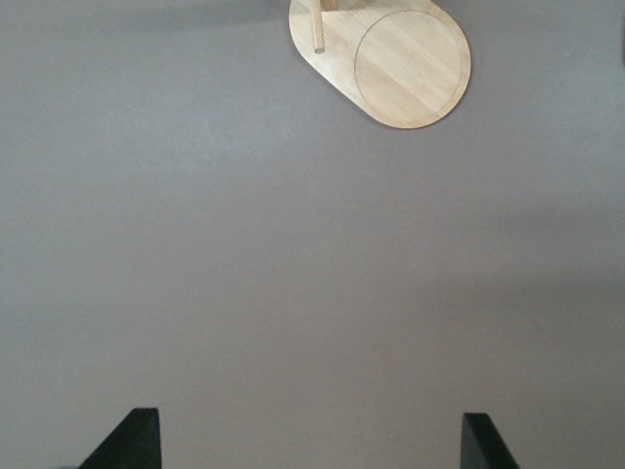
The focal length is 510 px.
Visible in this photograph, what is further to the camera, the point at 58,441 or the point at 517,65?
the point at 58,441

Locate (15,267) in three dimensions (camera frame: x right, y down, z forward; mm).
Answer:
(-373, 42, 663)

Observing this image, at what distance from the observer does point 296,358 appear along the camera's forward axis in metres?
0.634

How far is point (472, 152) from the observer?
0.577m

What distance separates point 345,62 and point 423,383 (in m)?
0.390

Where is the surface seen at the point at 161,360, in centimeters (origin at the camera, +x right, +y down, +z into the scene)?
(-19.0, 15.9, 65.6)

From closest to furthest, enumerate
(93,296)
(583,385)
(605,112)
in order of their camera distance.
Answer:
(605,112) → (583,385) → (93,296)

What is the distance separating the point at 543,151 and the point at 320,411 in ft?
1.352

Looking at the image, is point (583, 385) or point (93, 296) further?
point (93, 296)

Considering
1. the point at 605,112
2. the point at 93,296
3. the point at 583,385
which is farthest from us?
the point at 93,296

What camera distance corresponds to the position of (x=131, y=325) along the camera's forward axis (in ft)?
2.149

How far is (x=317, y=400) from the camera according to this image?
0.638m

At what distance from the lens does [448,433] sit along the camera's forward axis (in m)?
0.623

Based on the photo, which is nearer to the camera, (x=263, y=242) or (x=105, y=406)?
(x=263, y=242)

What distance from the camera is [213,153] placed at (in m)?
0.613

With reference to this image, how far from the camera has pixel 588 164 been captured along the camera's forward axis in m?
0.563

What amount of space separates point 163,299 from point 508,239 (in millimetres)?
423

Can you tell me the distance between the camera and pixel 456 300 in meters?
0.601

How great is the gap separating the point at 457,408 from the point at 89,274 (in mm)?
487

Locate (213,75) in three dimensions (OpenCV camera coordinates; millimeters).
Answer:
(-113, -182, 601)

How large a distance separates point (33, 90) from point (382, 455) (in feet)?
2.019

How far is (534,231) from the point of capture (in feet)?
1.900

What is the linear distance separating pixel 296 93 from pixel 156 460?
0.497 m
